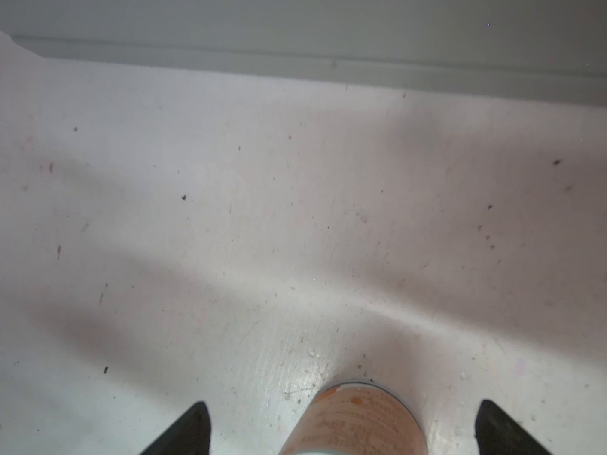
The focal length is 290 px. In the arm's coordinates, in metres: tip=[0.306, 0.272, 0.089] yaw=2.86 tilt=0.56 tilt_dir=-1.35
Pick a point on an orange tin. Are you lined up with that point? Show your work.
Orange tin: at (361, 437)
Spot straight below the gripper: (372, 347)
Offset right in the image ≈ 0.004 m
Offset up in the image ≈ -0.023 m
Image right, in the arm's axes = (cos(yaw), sin(yaw)) = (cos(2.86), sin(2.86)) = (-0.961, 0.278)
Image up, in the arm's axes = (-sin(yaw), cos(yaw)) = (-0.278, -0.961)
Move = offset right × image right + offset up × image up = 0.004 × (-0.961, 0.278) + (-0.023) × (-0.278, -0.961) = (0.003, 0.023) m
Goal = tip + move = (0.306, 0.272) + (0.003, 0.023) = (0.309, 0.295) m
Length of the move = √(0.003² + 0.023²) = 0.023 m
Lined up (within 0.02 m)? 0.023 ≥ 0.02, so no
